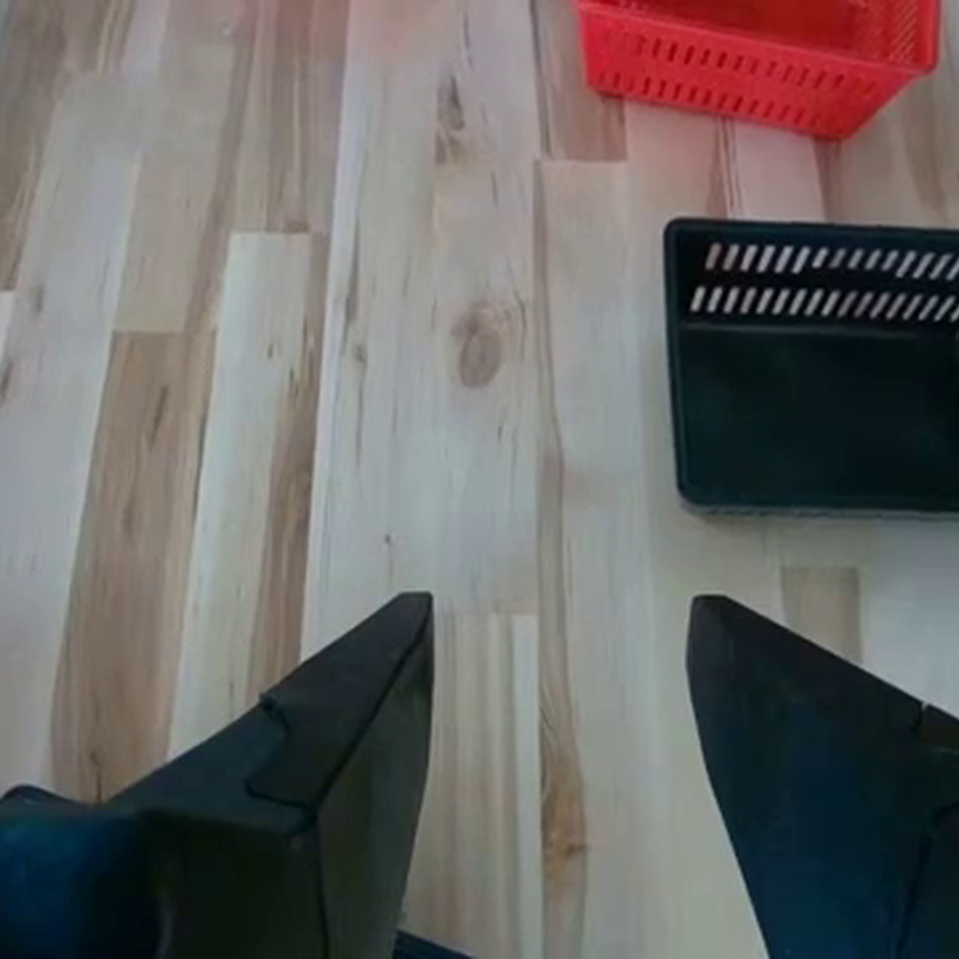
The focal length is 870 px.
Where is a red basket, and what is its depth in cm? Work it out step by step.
Location: (797, 65)
Edges: (587, 69), (931, 69)
Span in the image = 931 - 587 = 344 px
Actual span: about 14.4 cm
Depth = focal length * actual span / span in the image = 870 * 14.4 / 344 = 36.4 cm
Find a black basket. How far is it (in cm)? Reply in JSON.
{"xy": [885, 390], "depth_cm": 36.5}
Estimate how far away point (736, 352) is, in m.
0.367
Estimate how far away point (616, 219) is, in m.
0.388
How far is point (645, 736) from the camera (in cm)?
31.6
